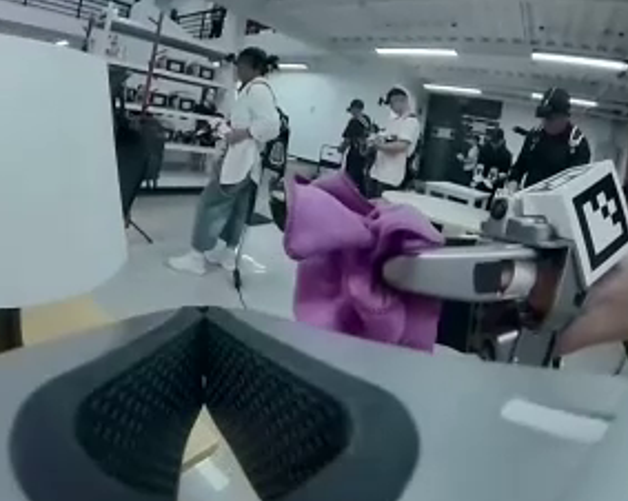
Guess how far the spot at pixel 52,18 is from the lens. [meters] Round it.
Looks like 3.1 m.
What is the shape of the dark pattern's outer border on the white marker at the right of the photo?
Roughly square
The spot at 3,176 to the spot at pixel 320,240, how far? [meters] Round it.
Estimated: 0.2 m.
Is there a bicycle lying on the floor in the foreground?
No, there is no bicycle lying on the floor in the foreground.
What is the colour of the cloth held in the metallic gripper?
The cloth is purple.
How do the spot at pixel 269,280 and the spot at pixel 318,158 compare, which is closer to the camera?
That's the spot at pixel 269,280.
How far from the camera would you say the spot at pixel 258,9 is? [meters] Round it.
I'd estimate 3.7 m.
